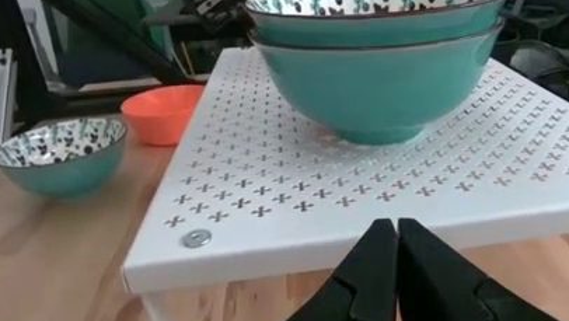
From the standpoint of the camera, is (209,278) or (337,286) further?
(209,278)

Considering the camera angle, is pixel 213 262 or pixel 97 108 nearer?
pixel 213 262

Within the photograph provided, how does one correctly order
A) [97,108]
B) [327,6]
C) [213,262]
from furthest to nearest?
[97,108] > [327,6] > [213,262]

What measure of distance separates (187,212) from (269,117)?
0.344ft

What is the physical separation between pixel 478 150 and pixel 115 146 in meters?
0.394

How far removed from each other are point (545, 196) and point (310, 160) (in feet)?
0.339

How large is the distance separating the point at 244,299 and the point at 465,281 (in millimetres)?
286

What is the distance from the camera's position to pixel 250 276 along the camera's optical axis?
15.9 centimetres

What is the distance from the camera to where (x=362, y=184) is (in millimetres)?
186

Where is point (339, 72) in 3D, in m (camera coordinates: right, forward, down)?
(0.021, 0.170, -0.034)

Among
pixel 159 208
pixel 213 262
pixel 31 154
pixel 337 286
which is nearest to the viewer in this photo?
pixel 337 286

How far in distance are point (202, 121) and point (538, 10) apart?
3.251 meters

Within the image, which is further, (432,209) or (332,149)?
(332,149)

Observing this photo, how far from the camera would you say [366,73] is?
0.166 m

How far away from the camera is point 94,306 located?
35.5cm

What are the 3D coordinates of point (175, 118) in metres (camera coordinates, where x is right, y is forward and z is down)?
(-0.132, 0.590, -0.053)

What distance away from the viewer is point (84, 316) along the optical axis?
34.7cm

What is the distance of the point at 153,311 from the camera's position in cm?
17.0

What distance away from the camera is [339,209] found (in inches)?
6.70

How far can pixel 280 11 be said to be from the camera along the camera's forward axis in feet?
0.779

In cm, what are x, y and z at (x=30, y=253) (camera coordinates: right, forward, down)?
(-21.8, 43.0, 8.1)

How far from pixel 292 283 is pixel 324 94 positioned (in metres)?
0.199

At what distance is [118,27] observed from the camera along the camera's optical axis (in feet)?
2.373
